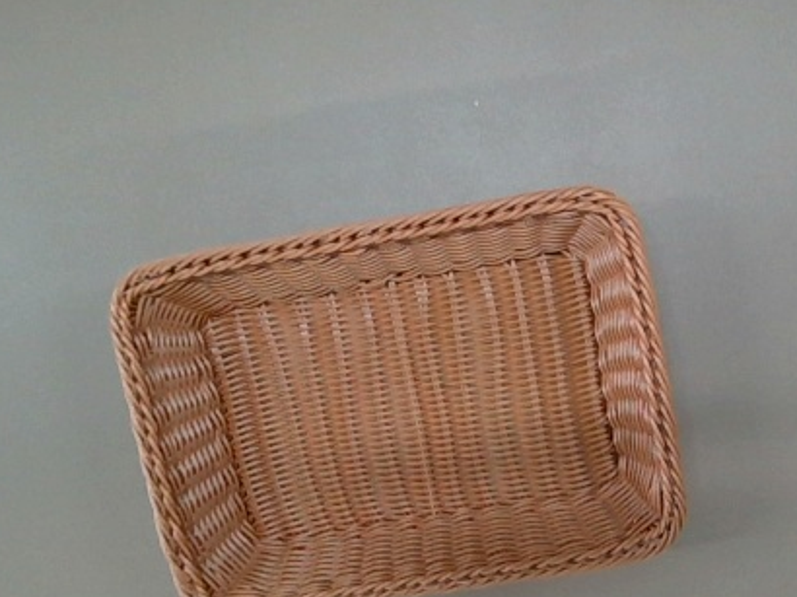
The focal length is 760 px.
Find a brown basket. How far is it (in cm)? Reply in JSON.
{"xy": [372, 238], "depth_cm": 47.2}
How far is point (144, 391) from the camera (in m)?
0.489
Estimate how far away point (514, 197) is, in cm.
47.6
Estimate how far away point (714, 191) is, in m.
0.525
